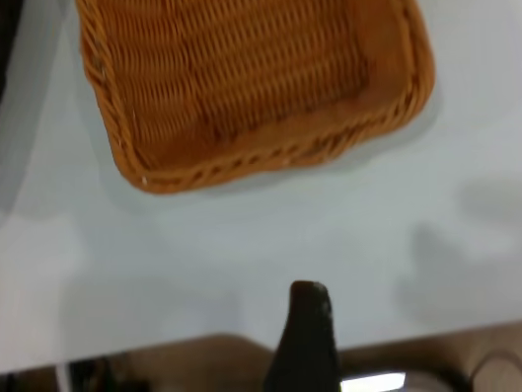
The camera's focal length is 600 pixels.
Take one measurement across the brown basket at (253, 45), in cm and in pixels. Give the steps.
True span ≈ 20.3 cm
Opposite edges: (84, 61), (413, 0)
Apparent span = sqrt((413 - 84)^2 + (61 - 0)^2) = 335 px
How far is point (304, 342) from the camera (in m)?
0.10
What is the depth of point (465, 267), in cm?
39.3
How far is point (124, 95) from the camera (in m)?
0.39
